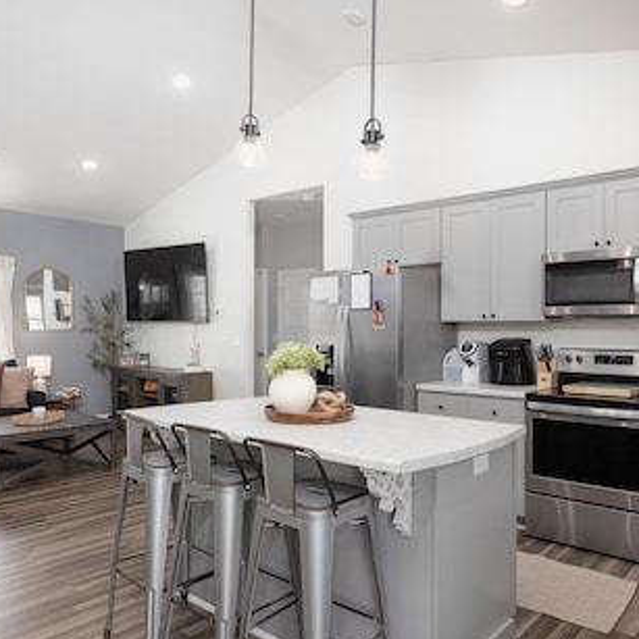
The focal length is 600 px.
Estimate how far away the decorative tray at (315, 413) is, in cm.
245.0
